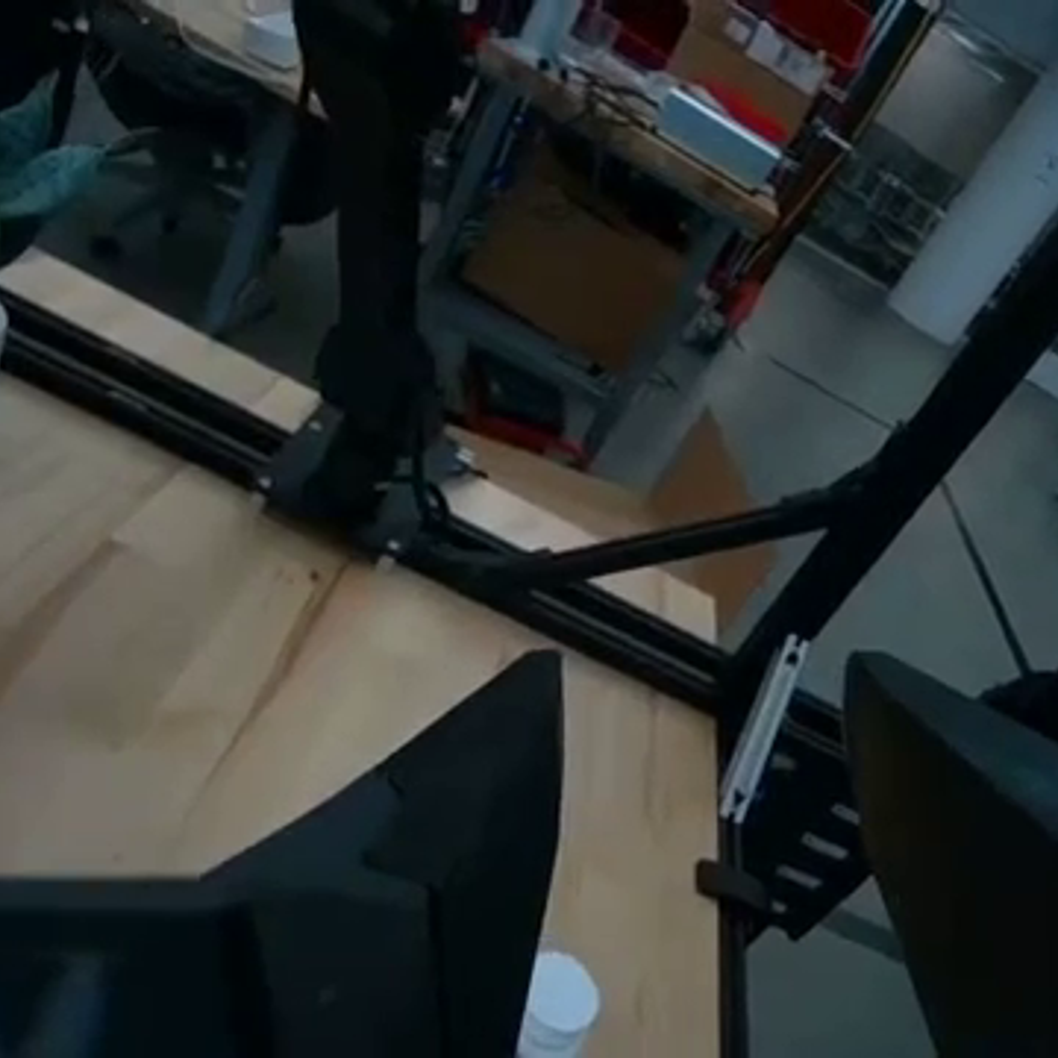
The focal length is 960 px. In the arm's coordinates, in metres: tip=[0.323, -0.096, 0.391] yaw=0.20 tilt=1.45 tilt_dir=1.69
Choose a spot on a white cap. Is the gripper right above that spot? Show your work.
White cap: pixel (559, 1000)
Going straight down, the gripper lands: below the image
Offset right in the image ≈ 0.131 m
Offset up in the image ≈ 0.200 m
Image right, in the arm's axes = (cos(yaw), sin(yaw)) = (cos(0.20), sin(0.20)) = (0.980, 0.199)
Image up, in the arm's axes = (-sin(yaw), cos(yaw)) = (-0.199, 0.980)
Move = offset right * image right + offset up * image up = 0.131 * (0.980, 0.199) + 0.200 * (-0.199, 0.980) = (0.089, 0.222) m
Target = tip + move = (0.323, -0.096) + (0.089, 0.222) = (0.412, 0.126) m
Length of the move = sqrt(0.089^2 + 0.222^2) = 0.239 m
Lined up (within 0.02 m)? 0.239 >= 0.02, so no
